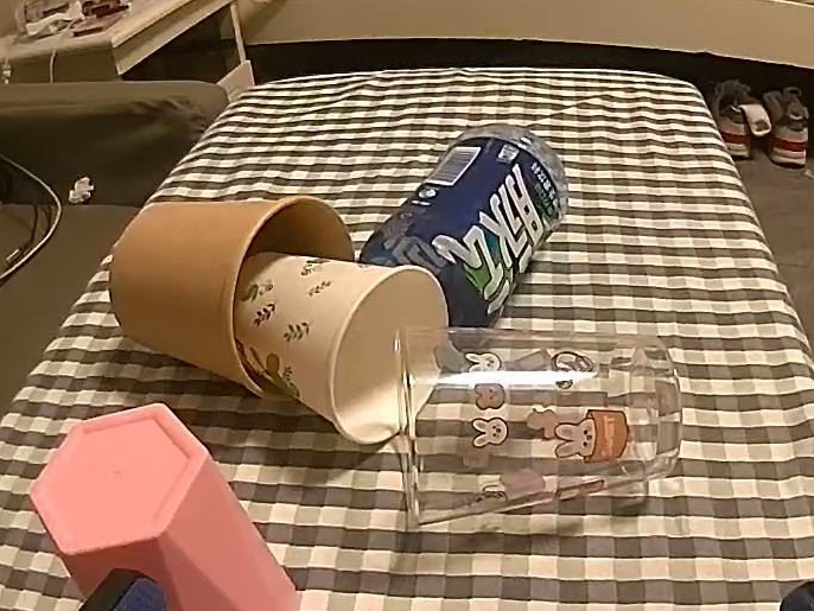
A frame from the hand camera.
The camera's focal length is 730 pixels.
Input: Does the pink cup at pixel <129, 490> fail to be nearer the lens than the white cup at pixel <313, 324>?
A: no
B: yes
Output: A: no
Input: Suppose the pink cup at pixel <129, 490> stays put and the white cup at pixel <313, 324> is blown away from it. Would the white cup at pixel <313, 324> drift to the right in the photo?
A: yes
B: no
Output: A: yes
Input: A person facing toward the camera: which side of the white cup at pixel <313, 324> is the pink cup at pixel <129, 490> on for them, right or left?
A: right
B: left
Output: A: right
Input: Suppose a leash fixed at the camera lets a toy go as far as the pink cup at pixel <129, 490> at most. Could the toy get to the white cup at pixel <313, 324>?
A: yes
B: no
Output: B: no
